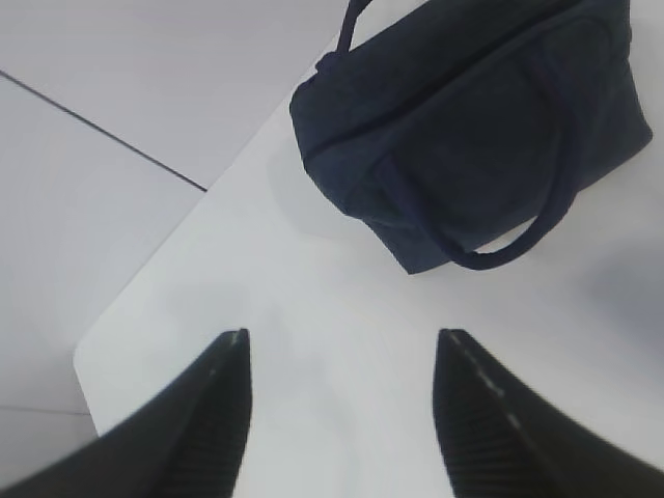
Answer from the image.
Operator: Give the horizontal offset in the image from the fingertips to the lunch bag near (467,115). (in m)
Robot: 0.08 m to the right.
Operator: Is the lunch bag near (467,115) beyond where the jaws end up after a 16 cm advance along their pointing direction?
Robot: Yes
